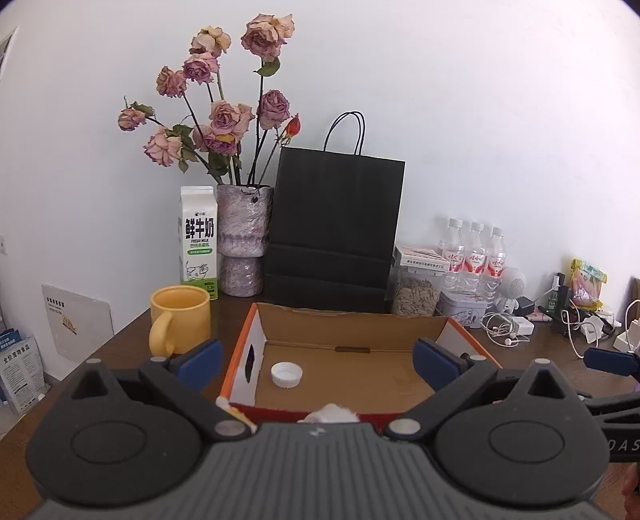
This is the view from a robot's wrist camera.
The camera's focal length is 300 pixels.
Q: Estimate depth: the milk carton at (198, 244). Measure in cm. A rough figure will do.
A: It's 56 cm away.
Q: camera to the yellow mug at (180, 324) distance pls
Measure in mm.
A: I'd say 385 mm.
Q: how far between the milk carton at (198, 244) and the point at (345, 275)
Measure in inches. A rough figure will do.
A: I get 12 in.
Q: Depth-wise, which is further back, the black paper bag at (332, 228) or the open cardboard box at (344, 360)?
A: It would be the black paper bag.
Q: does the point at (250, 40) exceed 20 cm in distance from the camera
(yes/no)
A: yes
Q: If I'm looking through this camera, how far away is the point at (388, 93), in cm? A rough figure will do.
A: Looks like 61 cm.
